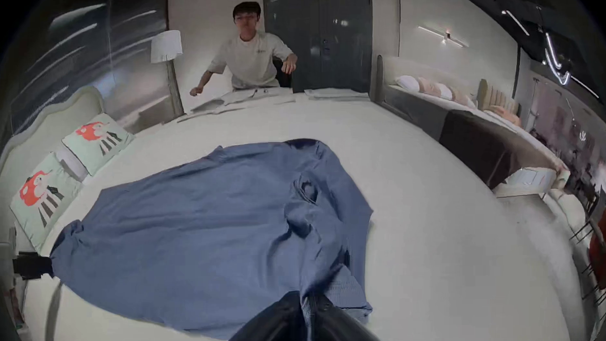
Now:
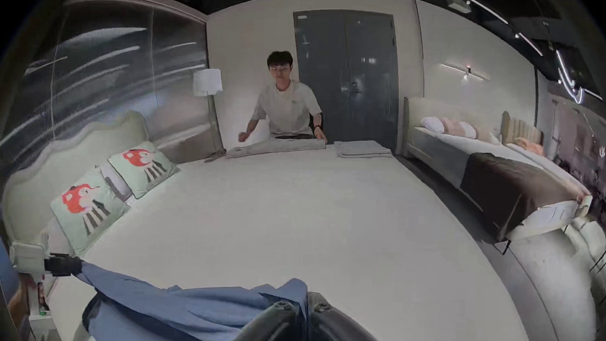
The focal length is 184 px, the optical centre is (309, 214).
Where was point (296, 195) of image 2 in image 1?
[262, 133]
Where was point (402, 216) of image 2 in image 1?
[394, 147]
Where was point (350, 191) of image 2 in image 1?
[328, 126]
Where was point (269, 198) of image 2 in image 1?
[229, 140]
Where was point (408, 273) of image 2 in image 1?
[420, 205]
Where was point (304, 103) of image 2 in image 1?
[272, 51]
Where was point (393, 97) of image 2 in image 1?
[366, 56]
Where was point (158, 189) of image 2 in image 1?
[113, 161]
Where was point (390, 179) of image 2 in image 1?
[371, 118]
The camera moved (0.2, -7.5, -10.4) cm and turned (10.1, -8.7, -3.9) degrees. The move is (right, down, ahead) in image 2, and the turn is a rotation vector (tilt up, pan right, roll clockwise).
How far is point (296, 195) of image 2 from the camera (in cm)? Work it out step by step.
Same point in image 1: (262, 133)
Lens distortion: too large to triangulate
Estimated depth: about 58.9 cm
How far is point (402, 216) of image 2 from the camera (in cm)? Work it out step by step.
Same point in image 1: (394, 147)
Lens distortion: too large to triangulate
Estimated depth: about 45.5 cm
